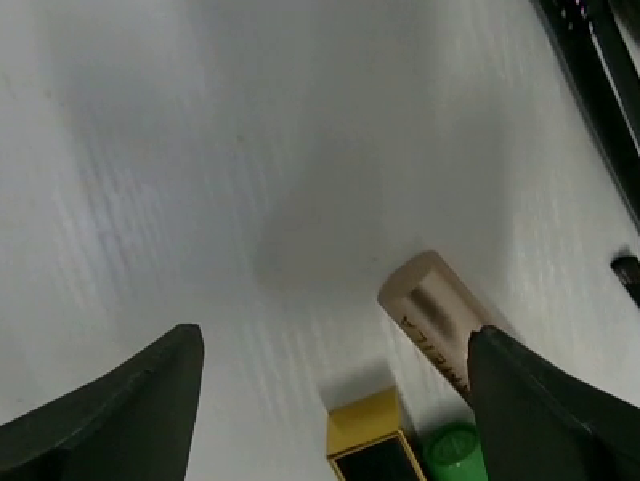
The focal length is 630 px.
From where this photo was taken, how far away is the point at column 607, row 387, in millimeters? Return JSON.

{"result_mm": 184}

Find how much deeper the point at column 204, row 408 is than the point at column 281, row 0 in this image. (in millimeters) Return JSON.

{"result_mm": 35}

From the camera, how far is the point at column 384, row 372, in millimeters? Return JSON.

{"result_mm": 186}

